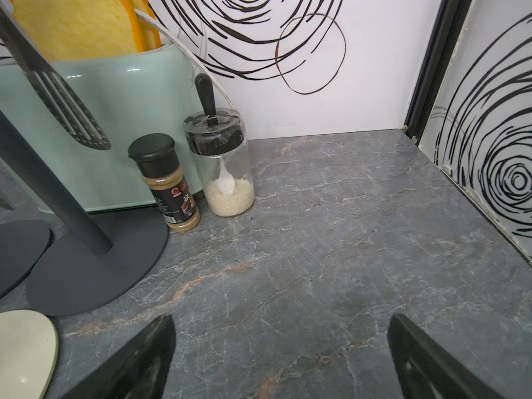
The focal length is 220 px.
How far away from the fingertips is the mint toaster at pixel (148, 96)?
The fingertips are 235 millimeters from the mint toaster at pixel (148, 96).
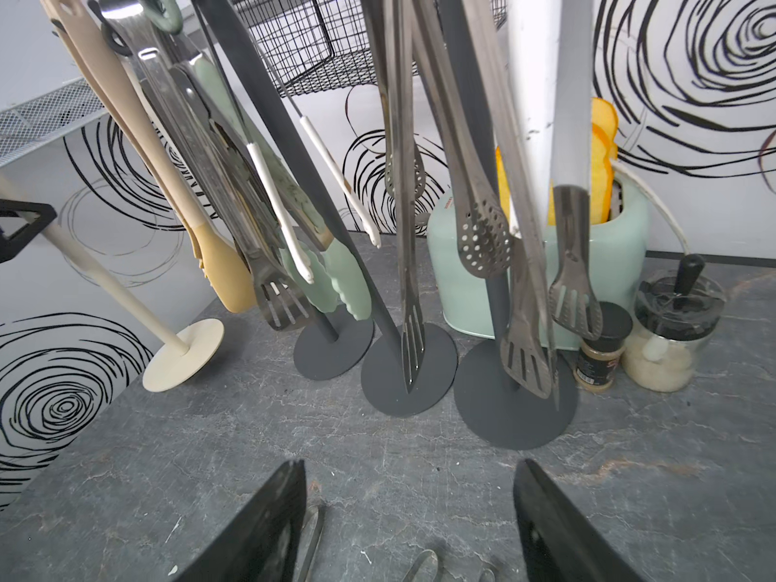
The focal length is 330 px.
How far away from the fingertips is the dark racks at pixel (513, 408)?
The fingertips are 313 millimeters from the dark racks at pixel (513, 408).
